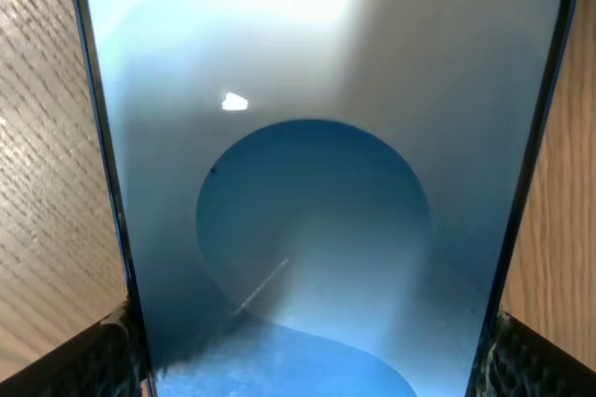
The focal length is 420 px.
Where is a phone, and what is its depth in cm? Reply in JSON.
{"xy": [321, 88], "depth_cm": 6.7}
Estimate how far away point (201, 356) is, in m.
0.09
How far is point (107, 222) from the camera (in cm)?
17.5
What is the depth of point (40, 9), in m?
0.13
